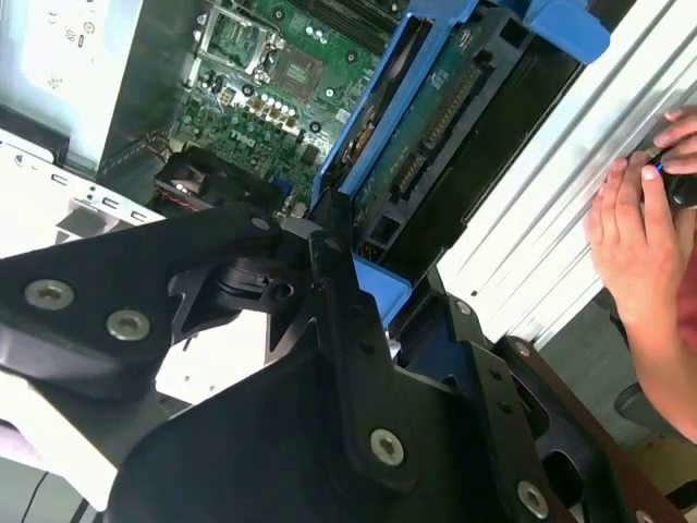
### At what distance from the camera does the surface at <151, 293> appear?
0.077 meters

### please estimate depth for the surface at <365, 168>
0.155 meters

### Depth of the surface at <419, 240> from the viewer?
0.132 meters

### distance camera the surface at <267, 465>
0.064 meters

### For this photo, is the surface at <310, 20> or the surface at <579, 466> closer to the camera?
the surface at <579, 466>

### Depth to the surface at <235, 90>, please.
0.424 meters

